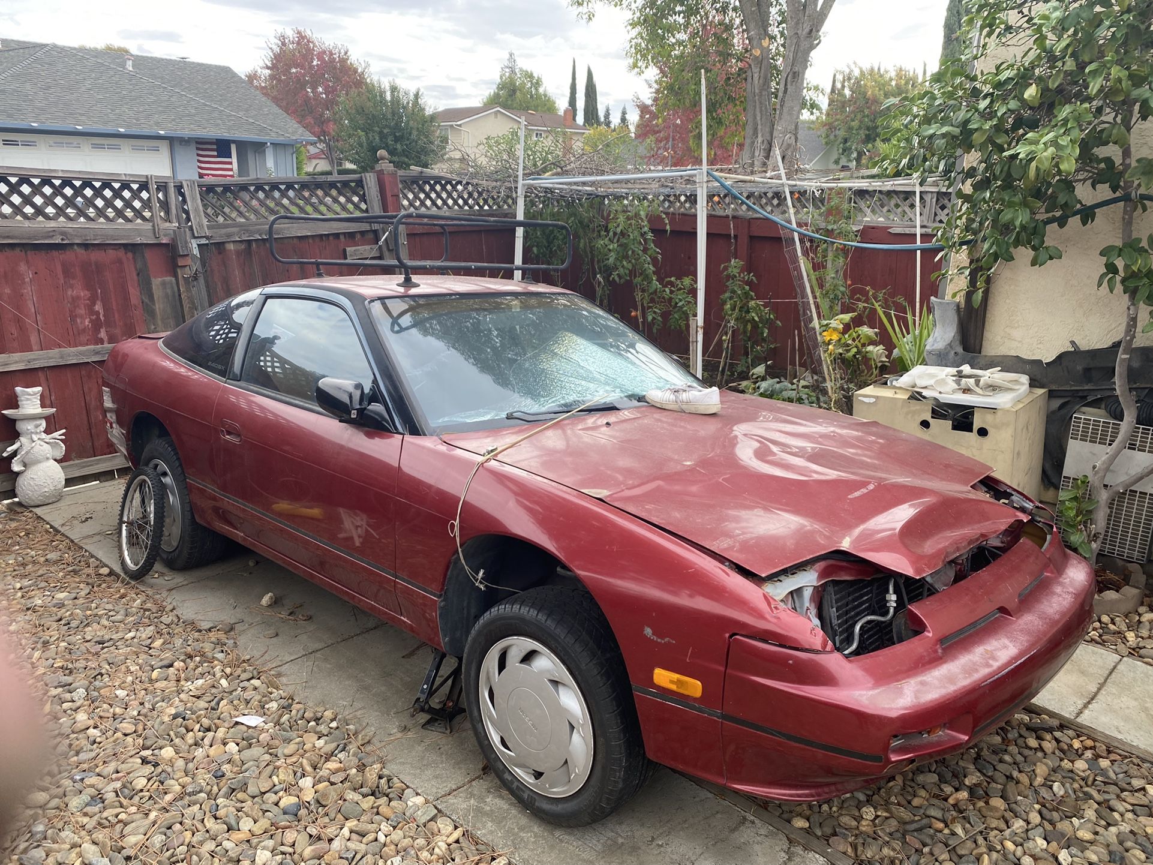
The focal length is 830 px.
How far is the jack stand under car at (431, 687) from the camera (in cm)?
306.6
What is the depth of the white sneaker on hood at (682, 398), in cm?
335.7
